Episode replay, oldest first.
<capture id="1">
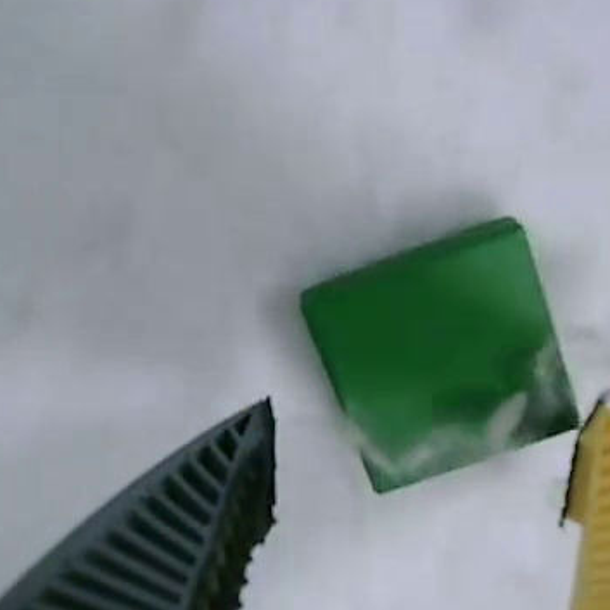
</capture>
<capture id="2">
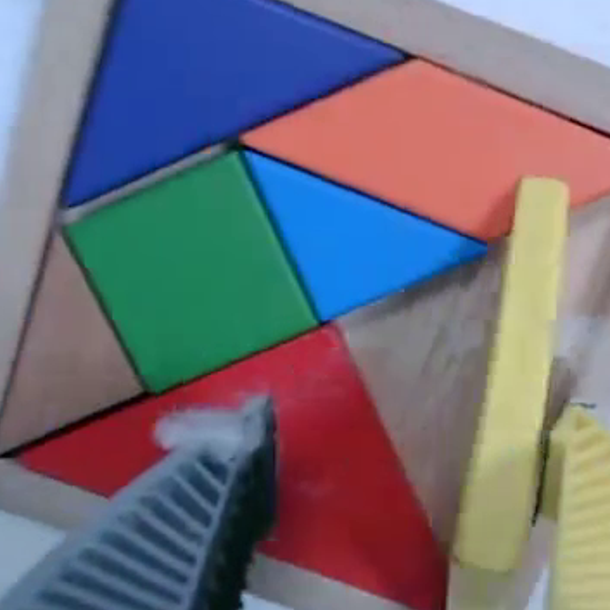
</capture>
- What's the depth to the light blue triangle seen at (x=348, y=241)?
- Approx. 0.145 m
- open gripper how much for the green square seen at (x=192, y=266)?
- Approx. 0.037 m
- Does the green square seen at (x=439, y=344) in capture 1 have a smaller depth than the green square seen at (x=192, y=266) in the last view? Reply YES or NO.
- YES
